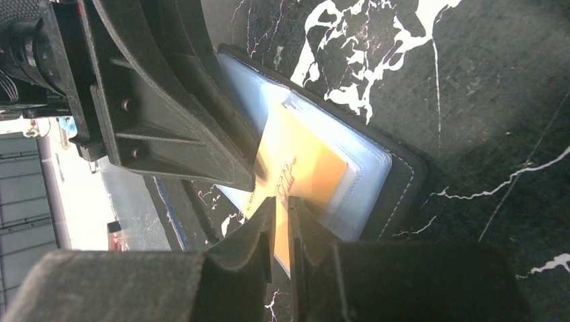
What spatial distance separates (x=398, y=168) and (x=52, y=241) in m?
2.56

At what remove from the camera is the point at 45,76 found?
0.558 ft

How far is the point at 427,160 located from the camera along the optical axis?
0.11m

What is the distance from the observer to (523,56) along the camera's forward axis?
0.08 meters

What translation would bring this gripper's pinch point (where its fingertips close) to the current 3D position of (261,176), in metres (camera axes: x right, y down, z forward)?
(-0.012, -0.012, 0.023)

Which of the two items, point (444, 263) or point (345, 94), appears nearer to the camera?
point (444, 263)

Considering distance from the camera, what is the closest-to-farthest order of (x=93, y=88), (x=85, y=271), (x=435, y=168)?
(x=85, y=271)
(x=435, y=168)
(x=93, y=88)

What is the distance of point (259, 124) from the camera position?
17.1 cm

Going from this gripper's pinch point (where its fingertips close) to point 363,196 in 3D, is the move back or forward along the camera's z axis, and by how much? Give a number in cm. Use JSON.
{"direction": "back", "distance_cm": 2.9}

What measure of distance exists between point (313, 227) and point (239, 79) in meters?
0.11

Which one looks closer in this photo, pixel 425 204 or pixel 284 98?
pixel 425 204

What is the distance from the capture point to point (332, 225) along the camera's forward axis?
0.14 meters

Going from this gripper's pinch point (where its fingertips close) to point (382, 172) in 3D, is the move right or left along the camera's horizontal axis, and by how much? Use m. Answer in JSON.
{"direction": "right", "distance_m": 0.039}

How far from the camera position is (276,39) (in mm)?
158

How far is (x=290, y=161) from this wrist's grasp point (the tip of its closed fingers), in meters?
0.02

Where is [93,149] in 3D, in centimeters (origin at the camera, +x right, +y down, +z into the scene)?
(-10.7, -0.8, 16.2)

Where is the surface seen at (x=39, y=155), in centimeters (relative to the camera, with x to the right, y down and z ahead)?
(-196.0, -6.9, 229.3)

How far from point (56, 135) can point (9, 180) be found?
4.418 feet

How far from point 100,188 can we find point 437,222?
109.1cm

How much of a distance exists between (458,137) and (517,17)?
37 millimetres

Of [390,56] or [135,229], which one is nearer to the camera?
[390,56]

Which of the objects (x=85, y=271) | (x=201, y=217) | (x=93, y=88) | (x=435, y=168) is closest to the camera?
(x=85, y=271)

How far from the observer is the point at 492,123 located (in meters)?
0.09

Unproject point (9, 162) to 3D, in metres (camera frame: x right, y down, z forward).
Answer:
(-2.072, -0.010, 2.161)

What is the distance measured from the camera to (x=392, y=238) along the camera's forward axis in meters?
0.12

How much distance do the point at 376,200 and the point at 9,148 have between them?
301.7 centimetres

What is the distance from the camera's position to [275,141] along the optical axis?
6.16 inches
